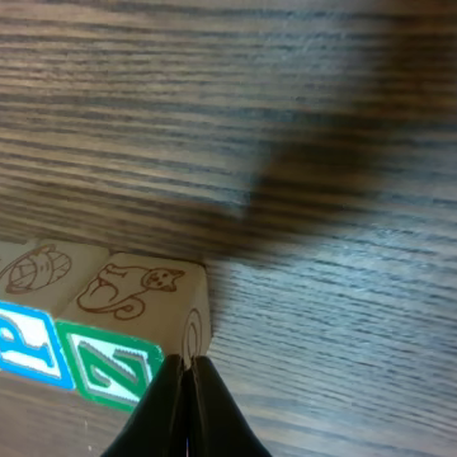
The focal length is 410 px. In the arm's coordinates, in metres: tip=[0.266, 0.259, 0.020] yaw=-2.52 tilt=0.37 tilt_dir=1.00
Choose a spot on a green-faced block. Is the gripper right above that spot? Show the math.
Green-faced block: pixel (114, 361)
Where the gripper would land: (210, 319)
Error right in the picture ≈ -0.018 m
Error up in the picture ≈ -0.002 m
Picture right, in the arm's axes = (cos(yaw), sin(yaw)) = (cos(-2.52), sin(-2.52)) = (-0.813, -0.582)
Picture up, in the arm's axes = (-sin(yaw), cos(yaw)) = (0.582, -0.813)
Move = error right × picture right + error up × picture up = -0.018 × (-0.813, -0.582) + (-0.002) × (0.582, -0.813) = (0.013, 0.012) m
Goal = tip + move = (0.266, 0.259) + (0.013, 0.012) = (0.279, 0.271) m
Length of the move = √(0.013² + 0.012²) = 0.018 m
Lined up (within 0.02 m)? 0.018 < 0.02, so yes
